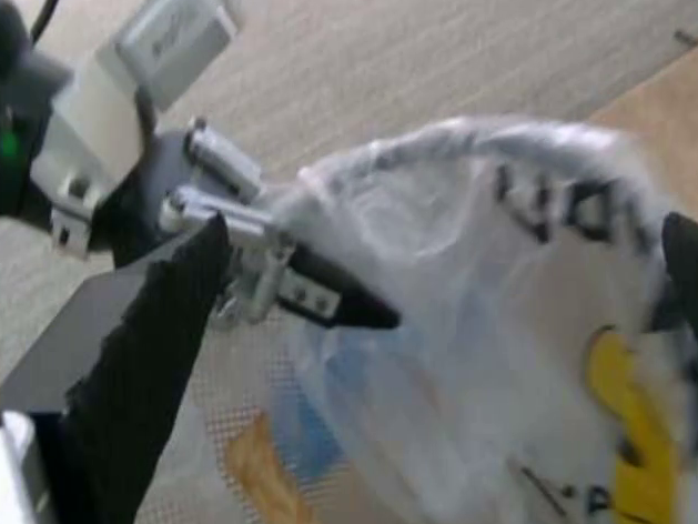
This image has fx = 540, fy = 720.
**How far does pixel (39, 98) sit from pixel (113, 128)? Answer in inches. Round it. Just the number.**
1

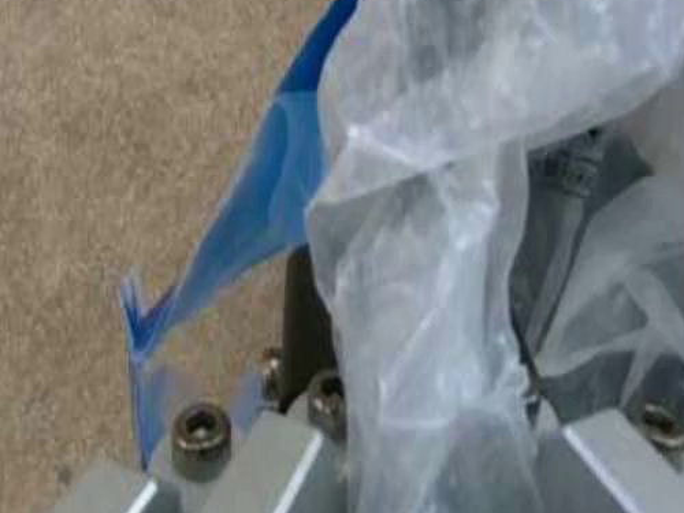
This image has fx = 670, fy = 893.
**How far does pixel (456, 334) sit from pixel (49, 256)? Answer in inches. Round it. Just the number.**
11

